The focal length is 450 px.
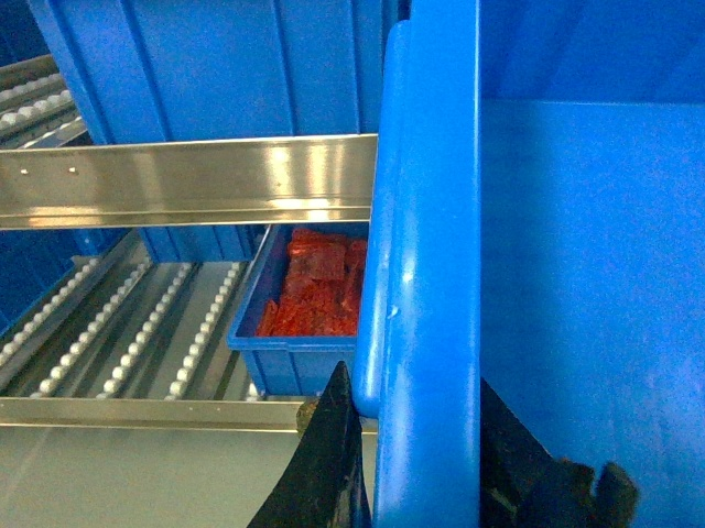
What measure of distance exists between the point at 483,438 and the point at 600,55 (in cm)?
24.4

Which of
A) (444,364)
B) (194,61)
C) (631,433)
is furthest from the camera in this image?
(194,61)

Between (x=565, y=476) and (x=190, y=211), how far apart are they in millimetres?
479

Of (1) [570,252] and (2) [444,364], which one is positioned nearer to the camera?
(2) [444,364]

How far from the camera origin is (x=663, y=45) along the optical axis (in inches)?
9.06

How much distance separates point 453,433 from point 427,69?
0.068 meters

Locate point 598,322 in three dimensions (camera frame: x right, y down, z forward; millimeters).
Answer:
(124, 26, 233)

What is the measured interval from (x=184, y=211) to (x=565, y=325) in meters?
0.402

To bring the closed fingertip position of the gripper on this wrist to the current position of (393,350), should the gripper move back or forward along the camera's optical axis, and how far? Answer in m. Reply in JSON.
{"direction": "back", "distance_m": 0.029}

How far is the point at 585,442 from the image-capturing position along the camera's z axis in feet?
0.706

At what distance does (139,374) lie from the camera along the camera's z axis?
100.5cm

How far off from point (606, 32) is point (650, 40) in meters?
0.024

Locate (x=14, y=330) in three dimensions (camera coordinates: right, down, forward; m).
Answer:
(-0.775, 0.129, 0.980)

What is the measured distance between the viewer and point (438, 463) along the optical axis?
64 mm

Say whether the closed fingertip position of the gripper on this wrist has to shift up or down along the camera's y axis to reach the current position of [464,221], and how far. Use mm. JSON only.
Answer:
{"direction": "up", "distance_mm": 32}

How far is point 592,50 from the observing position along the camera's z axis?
23.6 centimetres

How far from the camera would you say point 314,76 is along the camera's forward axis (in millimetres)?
437

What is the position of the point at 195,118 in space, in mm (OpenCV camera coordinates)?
(-185, -172, 488)

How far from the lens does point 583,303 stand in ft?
0.776

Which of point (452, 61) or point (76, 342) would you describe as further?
point (76, 342)

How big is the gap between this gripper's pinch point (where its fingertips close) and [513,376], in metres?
0.136

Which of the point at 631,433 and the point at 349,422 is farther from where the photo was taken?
the point at 631,433

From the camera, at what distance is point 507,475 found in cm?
6.9

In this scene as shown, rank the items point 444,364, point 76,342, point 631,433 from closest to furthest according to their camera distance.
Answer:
point 444,364 < point 631,433 < point 76,342

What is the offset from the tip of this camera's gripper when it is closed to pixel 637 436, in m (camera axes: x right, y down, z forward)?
(0.123, 0.056, 0.111)

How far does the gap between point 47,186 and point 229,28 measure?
0.292 meters

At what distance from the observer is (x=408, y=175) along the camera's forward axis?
81 millimetres
